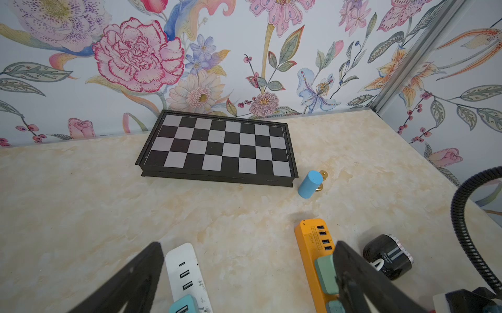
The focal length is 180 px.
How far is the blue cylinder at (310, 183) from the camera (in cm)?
36.0
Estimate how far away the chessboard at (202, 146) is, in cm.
38.7
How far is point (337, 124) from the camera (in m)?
0.56
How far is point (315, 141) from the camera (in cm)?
49.3
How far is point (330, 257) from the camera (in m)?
0.23
